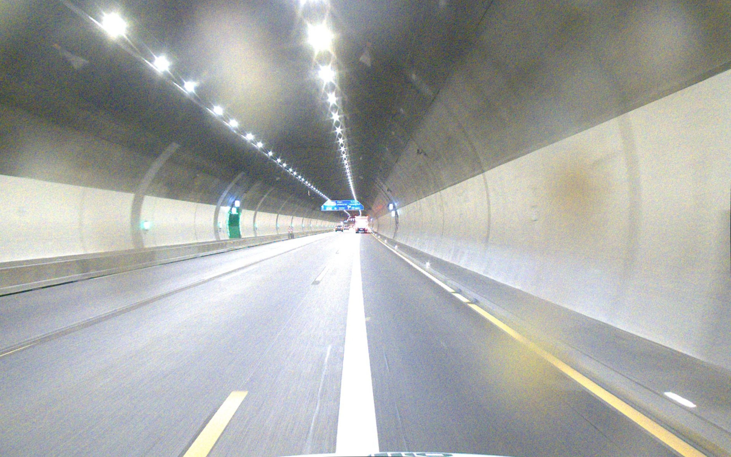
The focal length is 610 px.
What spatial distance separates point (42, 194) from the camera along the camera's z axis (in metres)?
24.7

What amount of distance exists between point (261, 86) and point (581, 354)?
26.4 metres

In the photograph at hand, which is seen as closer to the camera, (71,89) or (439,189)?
(71,89)

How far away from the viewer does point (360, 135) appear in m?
39.6

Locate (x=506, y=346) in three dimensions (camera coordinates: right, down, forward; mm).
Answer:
(1751, 1509, 8002)

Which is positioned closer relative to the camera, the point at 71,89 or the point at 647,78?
the point at 647,78

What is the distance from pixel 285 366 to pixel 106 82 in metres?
20.0

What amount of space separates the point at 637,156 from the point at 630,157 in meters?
0.26

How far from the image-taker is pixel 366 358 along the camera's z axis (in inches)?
280

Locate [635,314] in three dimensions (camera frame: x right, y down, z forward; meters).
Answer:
(3.66, 1.18, 8.52)

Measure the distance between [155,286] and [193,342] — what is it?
7.44 meters

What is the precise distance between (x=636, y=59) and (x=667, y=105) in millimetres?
778

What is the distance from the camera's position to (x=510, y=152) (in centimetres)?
1547

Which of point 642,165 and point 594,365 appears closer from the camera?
point 594,365

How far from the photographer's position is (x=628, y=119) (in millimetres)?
8943

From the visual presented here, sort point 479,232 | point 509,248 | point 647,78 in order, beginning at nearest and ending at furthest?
point 647,78
point 509,248
point 479,232

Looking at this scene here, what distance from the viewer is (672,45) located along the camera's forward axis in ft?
24.0

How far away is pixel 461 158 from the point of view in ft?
71.0

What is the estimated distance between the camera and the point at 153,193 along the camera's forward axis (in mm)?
37495

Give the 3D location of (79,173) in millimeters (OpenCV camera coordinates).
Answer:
(-12911, -2144, 27175)

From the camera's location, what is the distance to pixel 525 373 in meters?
6.49

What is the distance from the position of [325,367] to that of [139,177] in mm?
30262

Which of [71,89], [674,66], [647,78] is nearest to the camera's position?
[674,66]
